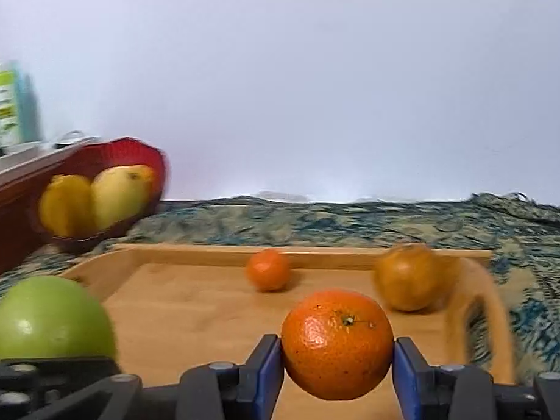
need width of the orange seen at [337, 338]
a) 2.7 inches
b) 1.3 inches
b
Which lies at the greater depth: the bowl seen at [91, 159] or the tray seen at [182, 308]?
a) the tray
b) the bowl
b
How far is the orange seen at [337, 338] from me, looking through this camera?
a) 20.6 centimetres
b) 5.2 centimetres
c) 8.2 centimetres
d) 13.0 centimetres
d
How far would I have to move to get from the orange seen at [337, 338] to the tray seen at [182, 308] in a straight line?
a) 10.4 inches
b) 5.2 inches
a
